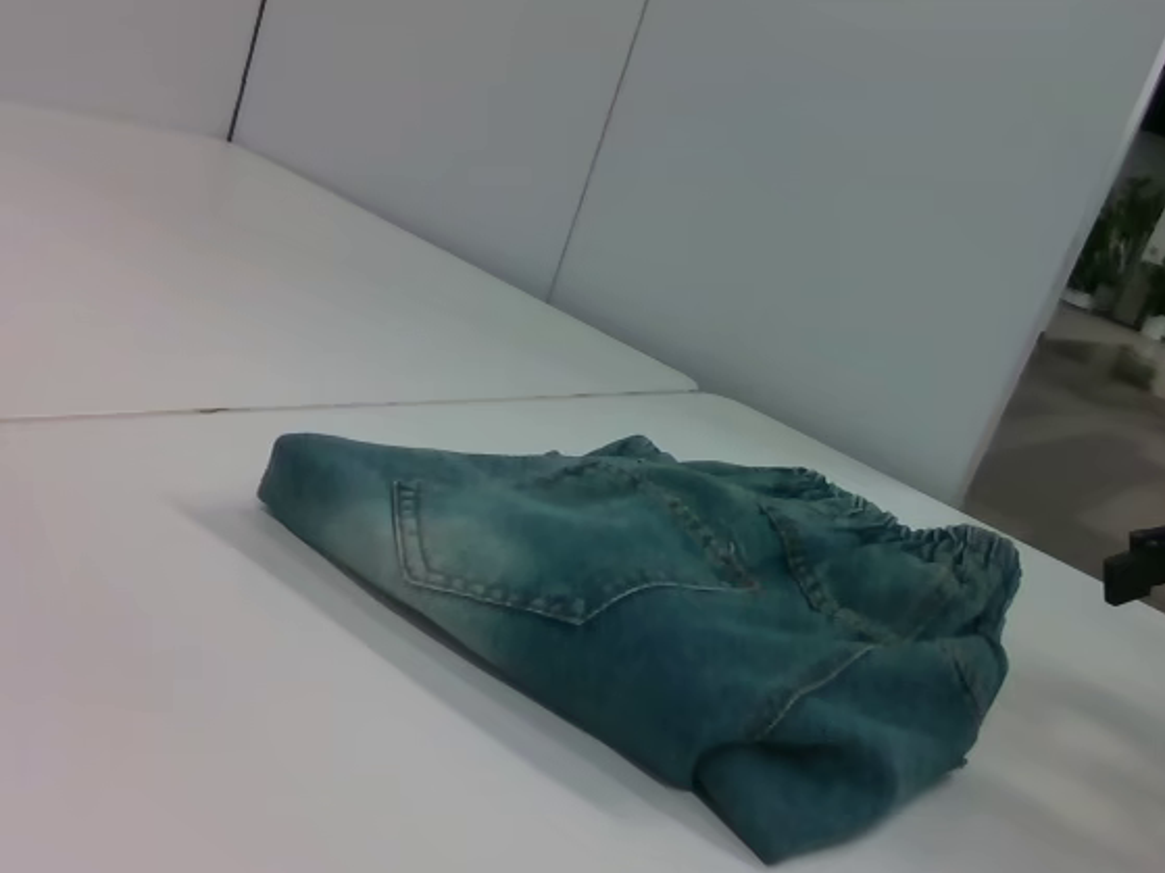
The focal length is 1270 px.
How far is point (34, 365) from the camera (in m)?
0.561
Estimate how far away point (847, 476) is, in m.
0.881
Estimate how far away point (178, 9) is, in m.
1.158
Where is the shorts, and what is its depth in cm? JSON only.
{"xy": [667, 613], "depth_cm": 42.7}
